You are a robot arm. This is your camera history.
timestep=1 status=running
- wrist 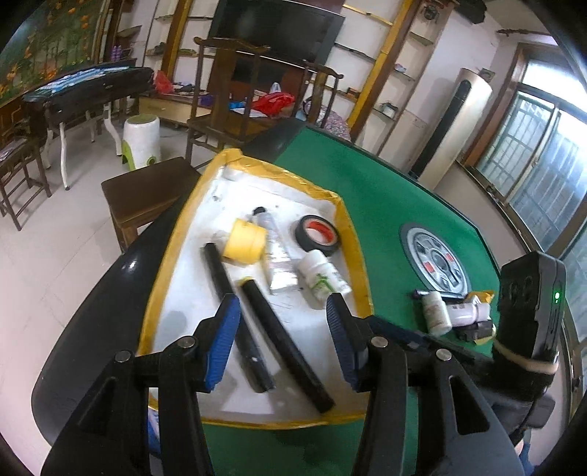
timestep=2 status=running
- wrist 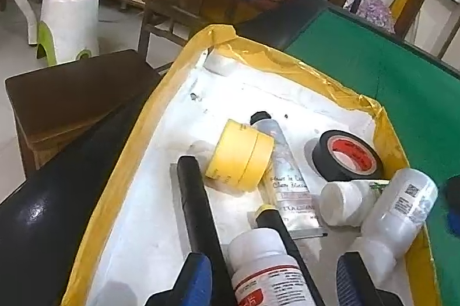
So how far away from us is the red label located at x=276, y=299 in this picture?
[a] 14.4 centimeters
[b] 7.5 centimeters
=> a
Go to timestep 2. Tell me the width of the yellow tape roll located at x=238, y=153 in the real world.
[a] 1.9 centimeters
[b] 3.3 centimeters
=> b
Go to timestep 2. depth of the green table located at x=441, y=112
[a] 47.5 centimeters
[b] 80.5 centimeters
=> a
